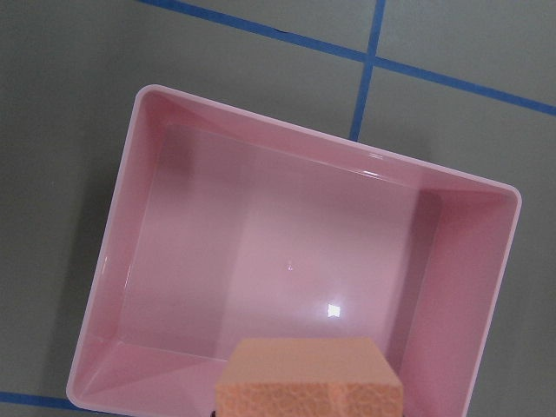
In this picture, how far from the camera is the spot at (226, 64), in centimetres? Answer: Approx. 39.9cm
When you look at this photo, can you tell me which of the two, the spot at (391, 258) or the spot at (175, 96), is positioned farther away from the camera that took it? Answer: The spot at (391, 258)
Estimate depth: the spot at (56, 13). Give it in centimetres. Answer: Approx. 37.2cm
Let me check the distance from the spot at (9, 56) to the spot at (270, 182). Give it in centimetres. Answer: Approx. 26.8cm
